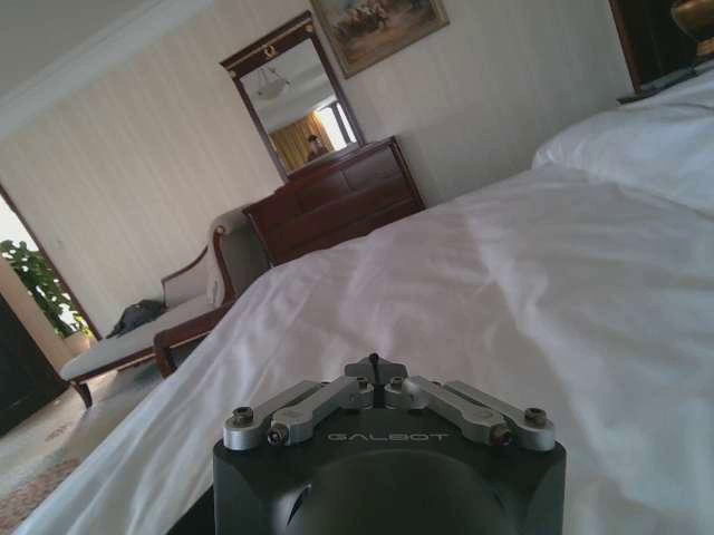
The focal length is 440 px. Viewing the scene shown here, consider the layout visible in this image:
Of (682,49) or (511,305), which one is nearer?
(511,305)

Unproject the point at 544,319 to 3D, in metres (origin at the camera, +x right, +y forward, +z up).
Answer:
(0.215, 0.486, -0.054)

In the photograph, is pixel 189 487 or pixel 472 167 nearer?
pixel 189 487

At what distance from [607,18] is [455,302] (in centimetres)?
311.7

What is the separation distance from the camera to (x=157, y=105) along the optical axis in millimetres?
3362

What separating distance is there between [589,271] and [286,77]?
9.989 ft

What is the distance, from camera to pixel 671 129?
72.9 cm

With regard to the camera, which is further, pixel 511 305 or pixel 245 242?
pixel 245 242

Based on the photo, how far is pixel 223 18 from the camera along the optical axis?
10.196 ft

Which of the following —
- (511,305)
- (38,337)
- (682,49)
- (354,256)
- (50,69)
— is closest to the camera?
(511,305)

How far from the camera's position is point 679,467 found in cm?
27.5

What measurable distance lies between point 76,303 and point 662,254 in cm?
458.2

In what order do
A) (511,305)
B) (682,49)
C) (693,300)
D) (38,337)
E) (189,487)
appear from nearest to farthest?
(693,300)
(189,487)
(511,305)
(682,49)
(38,337)

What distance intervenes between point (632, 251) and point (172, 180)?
3.573 m

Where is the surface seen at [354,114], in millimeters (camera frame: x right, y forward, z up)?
(16, 3180, 1147)

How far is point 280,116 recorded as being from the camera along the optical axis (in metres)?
3.225

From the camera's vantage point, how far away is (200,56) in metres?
3.209

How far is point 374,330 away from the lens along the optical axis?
67.0 cm

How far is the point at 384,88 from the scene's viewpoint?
3106mm

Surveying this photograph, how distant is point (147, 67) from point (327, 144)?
58.83 inches

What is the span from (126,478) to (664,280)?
69.6cm

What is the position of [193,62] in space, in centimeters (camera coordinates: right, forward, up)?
(-118.1, 322.9, 155.5)

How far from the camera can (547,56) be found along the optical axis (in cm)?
290.1
